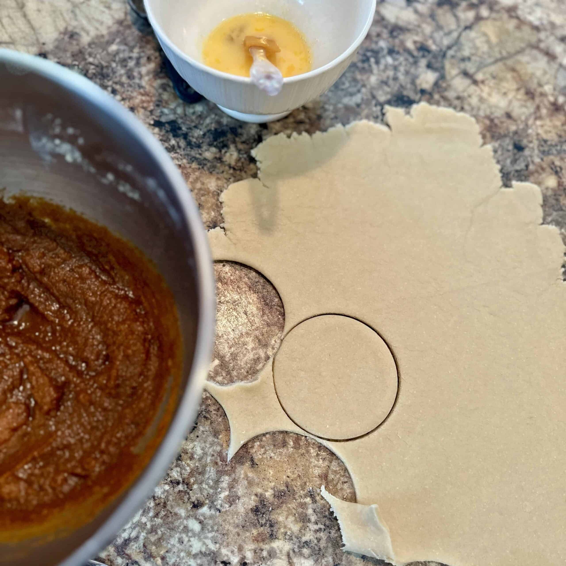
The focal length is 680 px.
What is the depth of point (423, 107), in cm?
64.0
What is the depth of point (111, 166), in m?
0.493
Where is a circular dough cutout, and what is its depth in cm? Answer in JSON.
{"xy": [335, 377], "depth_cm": 56.7}
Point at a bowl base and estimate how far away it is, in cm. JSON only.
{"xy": [253, 116], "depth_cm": 60.8}
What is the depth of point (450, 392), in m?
0.569
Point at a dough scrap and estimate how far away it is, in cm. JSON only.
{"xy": [361, 528], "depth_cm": 53.6}
